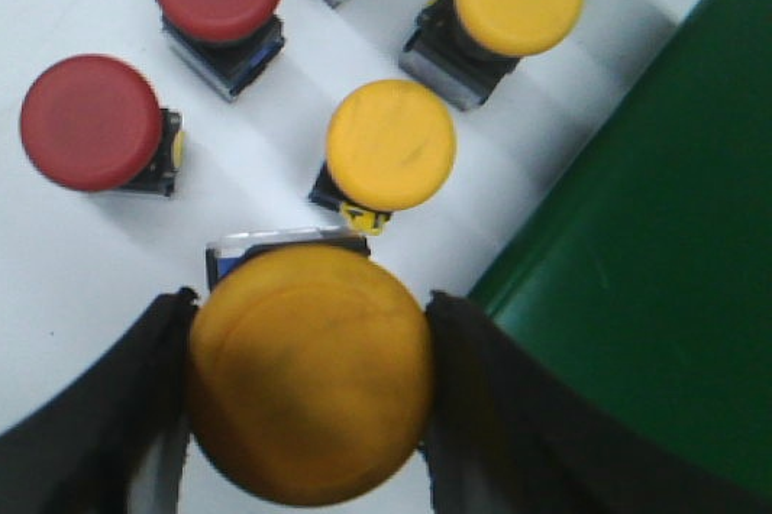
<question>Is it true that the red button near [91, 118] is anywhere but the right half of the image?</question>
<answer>Yes</answer>
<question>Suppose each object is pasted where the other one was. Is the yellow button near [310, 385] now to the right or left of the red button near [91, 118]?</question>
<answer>Left</answer>
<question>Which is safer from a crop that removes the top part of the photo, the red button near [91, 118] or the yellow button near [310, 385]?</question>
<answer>The yellow button</answer>
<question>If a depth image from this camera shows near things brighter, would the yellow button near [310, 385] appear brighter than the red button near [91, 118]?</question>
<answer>Yes</answer>
